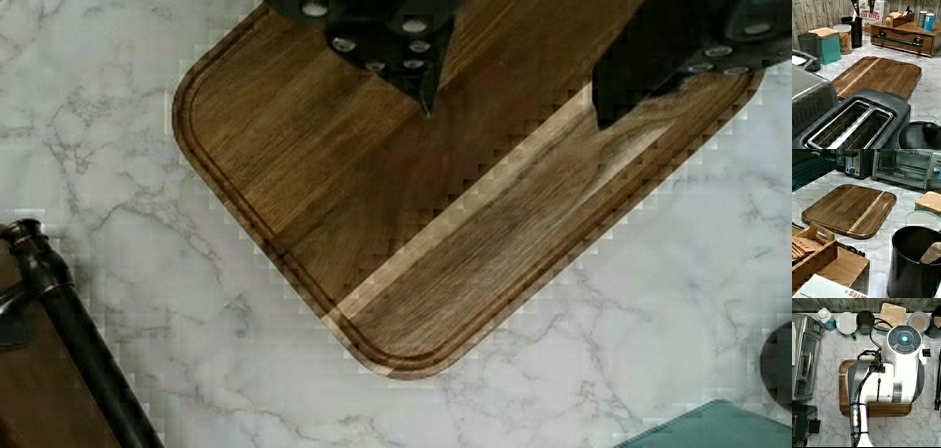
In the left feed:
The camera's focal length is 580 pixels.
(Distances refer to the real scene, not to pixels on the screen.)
[request] For the log: distance between the spot at pixel (437,166) and the spot at pixel (625,289)? A rough figure will do. Don't use digits.
[reply] seventeen centimetres
[request] What's the camera's distance to the cutting board at (449,197)? A rough figure will do. Don't use digits.
[reply] forty-four centimetres
[request] What's the camera's distance to the spot at pixel (35,307)? A rough figure will do. Don't use digits.
[reply] forty centimetres
[request] Where along the depth axis is the spot at pixel (667,110), counting from the camera? A rough figure will do. Don't use digits.
[reply] forty-three centimetres
[request] distance from the cutting board at (449,197) to the spot at pixel (667,110)? A rough figure will do. Don't use digits.
[reply] eighteen centimetres
[request] distance between the spot at pixel (518,135) and the spot at pixel (186,337)? A rough figure will do. Don't use digits.
[reply] thirty centimetres
[request] how about the spot at pixel (518,135), is it farther than 60 centimetres from the camera
Return a boolean.
[reply] false
